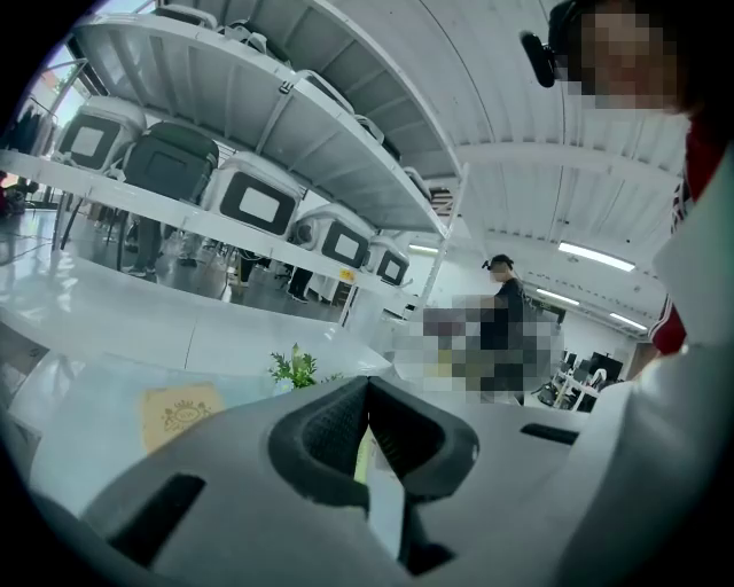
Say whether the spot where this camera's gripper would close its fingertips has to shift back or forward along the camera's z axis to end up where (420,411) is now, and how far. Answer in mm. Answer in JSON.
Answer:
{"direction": "back", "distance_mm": 44}

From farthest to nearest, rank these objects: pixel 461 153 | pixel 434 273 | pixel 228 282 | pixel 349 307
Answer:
pixel 228 282 > pixel 461 153 > pixel 349 307 > pixel 434 273

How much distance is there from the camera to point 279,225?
55.1 cm

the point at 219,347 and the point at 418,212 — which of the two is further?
the point at 418,212

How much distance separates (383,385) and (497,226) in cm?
391.9

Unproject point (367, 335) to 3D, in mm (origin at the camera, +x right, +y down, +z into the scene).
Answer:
(13, 371, 1429)

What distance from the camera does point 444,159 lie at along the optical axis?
0.821 metres

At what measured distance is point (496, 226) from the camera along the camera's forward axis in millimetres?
2788

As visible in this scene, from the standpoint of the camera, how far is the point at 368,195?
0.862 metres

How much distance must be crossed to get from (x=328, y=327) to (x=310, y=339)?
1.120 feet

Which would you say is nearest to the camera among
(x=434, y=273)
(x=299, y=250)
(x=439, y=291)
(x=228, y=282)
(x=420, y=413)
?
(x=420, y=413)

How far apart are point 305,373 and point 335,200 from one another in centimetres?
104.4

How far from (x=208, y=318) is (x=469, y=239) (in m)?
4.397

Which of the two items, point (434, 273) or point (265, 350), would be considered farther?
point (434, 273)

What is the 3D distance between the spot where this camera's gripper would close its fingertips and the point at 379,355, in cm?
99.4

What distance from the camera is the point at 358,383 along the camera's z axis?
99mm

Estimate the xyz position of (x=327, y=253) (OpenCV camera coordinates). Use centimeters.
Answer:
(-15.4, -15.0, 67.1)

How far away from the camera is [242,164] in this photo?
387mm

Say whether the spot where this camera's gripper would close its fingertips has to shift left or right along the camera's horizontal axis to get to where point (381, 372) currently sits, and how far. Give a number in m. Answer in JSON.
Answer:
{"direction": "right", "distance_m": 0.074}

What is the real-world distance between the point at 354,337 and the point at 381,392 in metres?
1.166

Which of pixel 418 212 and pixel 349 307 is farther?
pixel 349 307

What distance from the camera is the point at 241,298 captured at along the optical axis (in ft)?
6.814

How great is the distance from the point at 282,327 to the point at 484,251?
4.338 meters

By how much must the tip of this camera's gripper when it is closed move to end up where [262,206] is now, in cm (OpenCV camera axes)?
(-34.9, -33.2, 37.5)

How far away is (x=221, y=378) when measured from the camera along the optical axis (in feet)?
1.114

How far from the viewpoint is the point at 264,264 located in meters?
3.822

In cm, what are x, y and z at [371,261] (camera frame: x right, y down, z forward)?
(2.4, -14.4, 83.2)
